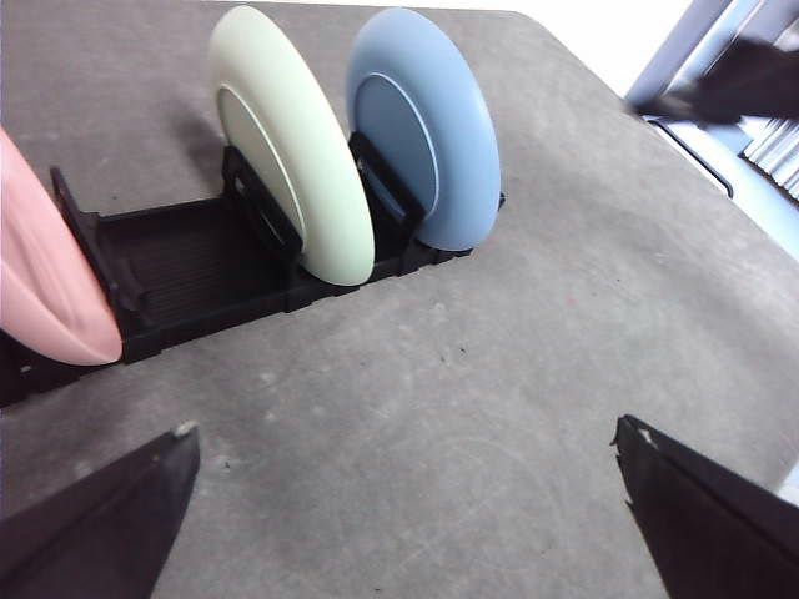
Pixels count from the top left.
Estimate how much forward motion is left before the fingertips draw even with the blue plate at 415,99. Estimated 31.2 centimeters.
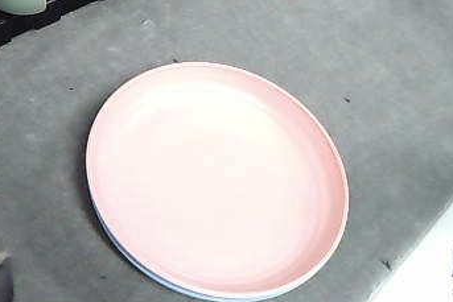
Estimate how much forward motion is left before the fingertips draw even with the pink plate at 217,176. Estimated 32.5 centimeters.
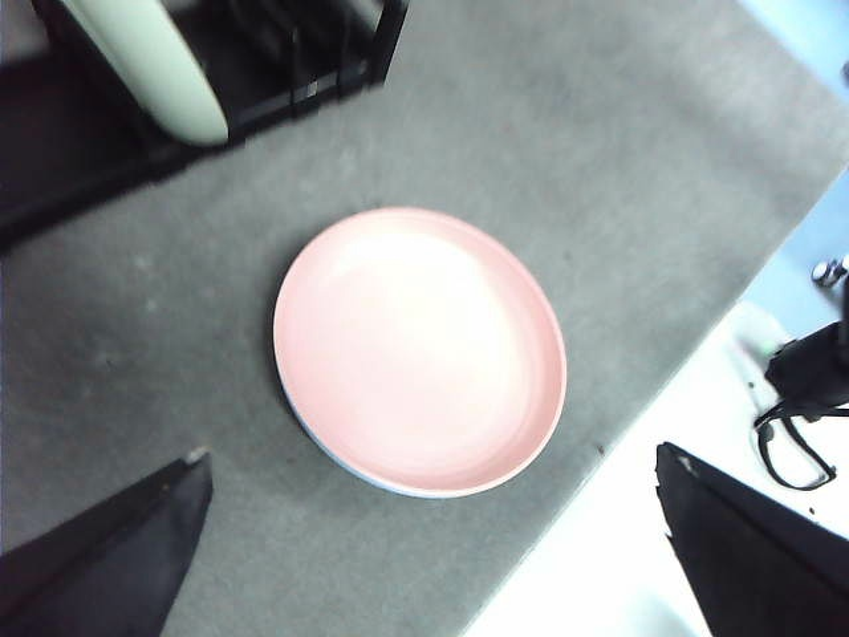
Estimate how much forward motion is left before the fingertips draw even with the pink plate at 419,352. Estimated 28.2 centimeters.
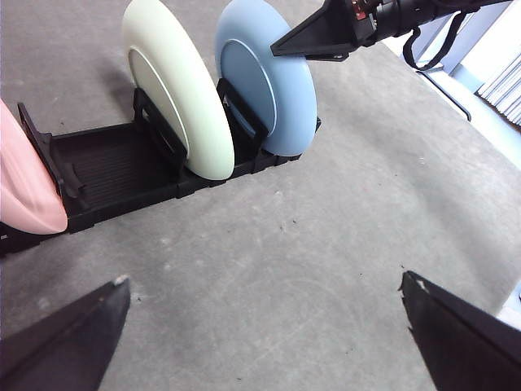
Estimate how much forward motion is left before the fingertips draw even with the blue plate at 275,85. Estimated 30.2 centimeters.
